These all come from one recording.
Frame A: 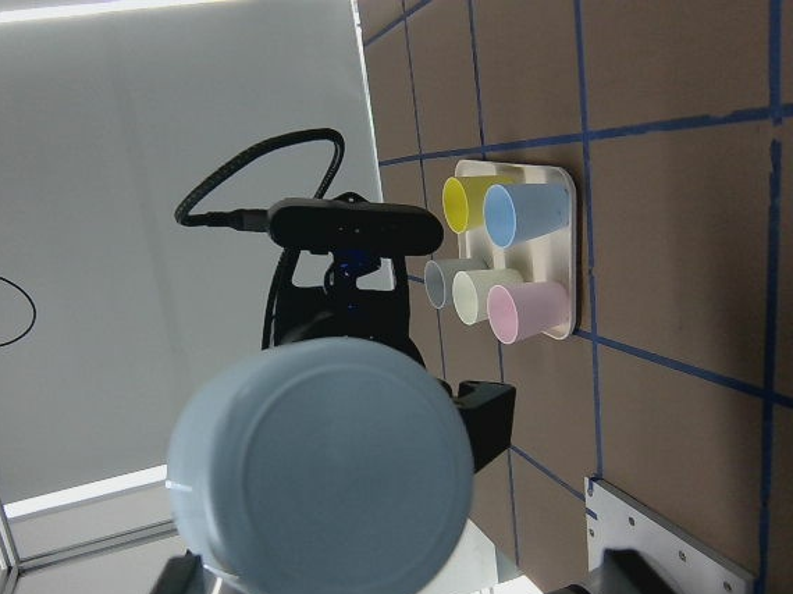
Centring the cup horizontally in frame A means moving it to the left.
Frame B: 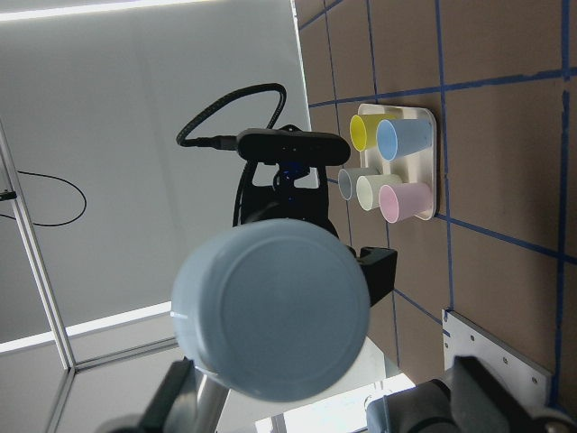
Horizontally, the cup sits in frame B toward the right.
